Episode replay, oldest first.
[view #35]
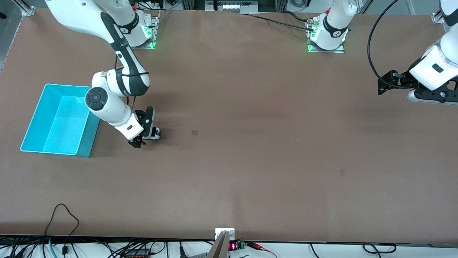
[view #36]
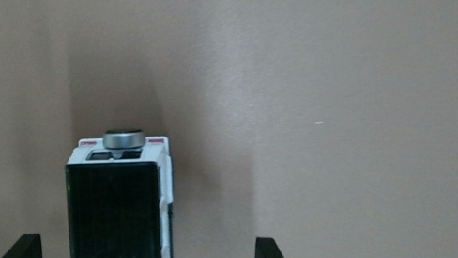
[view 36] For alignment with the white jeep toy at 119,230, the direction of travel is left.
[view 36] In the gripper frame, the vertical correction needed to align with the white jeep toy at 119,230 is 13 mm up.
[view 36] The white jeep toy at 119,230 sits 151 mm from the camera.
